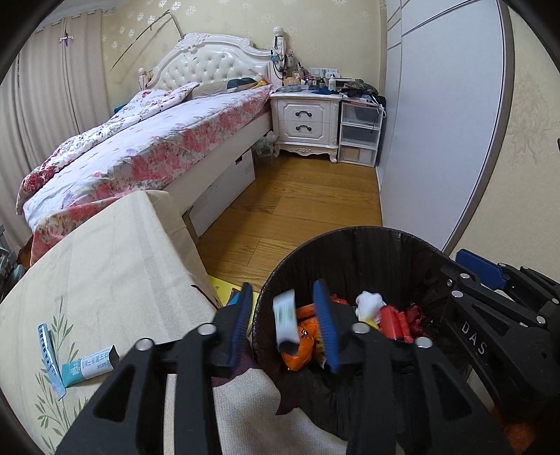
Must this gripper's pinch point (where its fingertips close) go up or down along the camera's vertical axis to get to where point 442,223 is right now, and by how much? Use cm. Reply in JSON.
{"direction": "up", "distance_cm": 6.3}

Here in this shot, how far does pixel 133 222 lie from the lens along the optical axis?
0.725ft

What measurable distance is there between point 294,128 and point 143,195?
1.494 m

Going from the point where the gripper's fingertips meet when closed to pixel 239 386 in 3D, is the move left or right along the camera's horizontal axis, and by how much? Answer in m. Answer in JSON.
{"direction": "left", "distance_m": 0.025}

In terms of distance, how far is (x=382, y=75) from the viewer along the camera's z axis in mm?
1286

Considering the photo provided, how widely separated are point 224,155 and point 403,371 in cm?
117.0

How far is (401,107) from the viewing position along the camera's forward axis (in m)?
0.821

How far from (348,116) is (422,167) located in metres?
1.061

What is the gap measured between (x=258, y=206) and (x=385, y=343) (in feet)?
4.042

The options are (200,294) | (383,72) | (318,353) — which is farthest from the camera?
(383,72)

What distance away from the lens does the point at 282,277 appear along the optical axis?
0.856ft

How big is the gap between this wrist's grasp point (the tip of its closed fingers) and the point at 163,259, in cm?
12.0

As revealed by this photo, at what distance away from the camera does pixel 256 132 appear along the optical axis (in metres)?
1.359

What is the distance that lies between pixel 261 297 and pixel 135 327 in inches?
5.40

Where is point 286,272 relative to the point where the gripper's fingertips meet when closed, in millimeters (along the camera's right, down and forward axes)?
(4, 11, 135)

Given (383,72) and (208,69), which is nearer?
(383,72)

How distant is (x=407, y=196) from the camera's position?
2.346 feet

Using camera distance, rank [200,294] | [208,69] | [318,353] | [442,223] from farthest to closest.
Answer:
[208,69] → [442,223] → [318,353] → [200,294]

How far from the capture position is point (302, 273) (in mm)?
284

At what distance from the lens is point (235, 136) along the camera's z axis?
43.78 inches

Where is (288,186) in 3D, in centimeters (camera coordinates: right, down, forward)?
(3.9, -32.5, 140.3)

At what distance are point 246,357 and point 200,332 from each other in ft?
0.199

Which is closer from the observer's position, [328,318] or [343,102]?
[328,318]

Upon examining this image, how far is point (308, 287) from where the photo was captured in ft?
0.969

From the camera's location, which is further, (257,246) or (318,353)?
(257,246)

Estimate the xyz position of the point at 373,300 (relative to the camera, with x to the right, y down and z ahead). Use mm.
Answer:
(123, 89, 264)

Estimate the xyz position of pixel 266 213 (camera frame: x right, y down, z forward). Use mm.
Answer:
(-96, -125, 1216)
